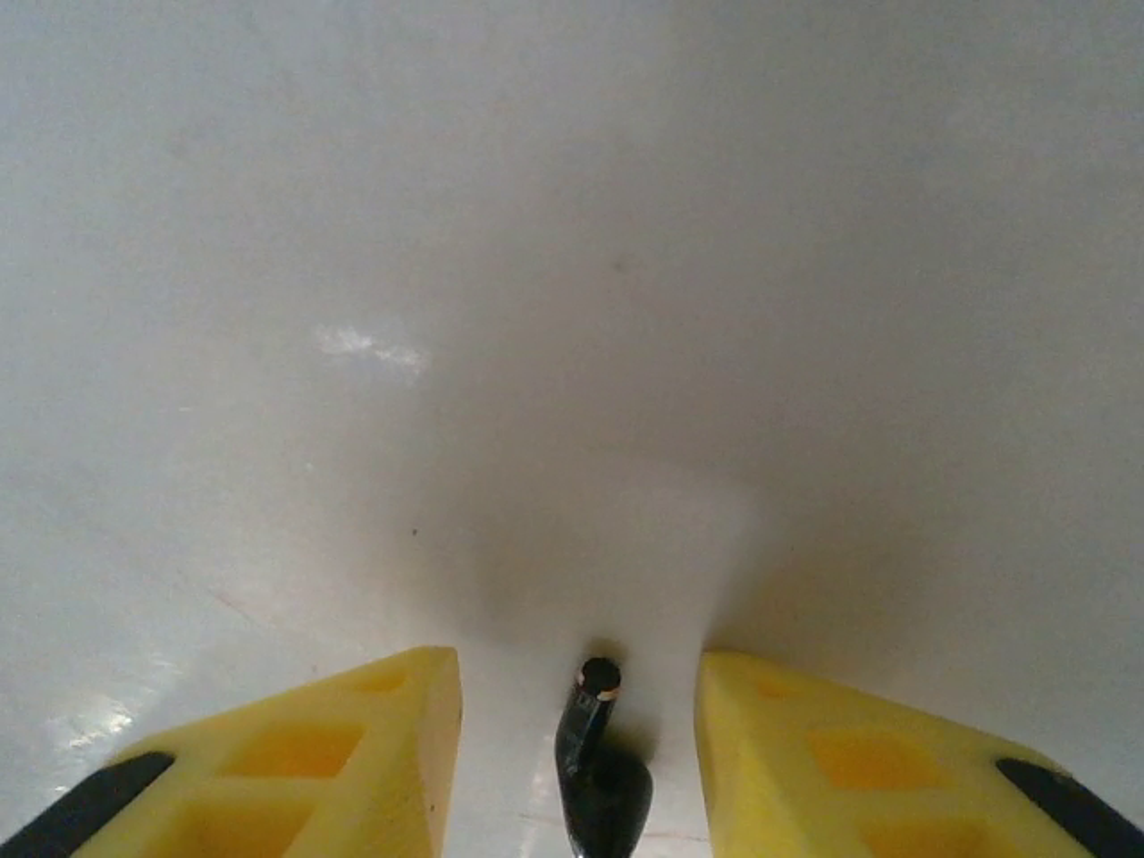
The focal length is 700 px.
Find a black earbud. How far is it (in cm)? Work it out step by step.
Pixel: (603, 783)
Edges: (557, 766), (635, 753)
Size in pixels = sqrt((635 - 557)^2 + (766 - 753)^2) = 79 px
Real size ≈ 1.2 cm
Depth = focal length * real size / size in pixels = 700 * 1.2 / 79 = 10.6 cm
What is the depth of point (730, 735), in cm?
7.5
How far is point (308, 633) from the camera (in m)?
0.106
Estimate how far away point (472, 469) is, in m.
0.080
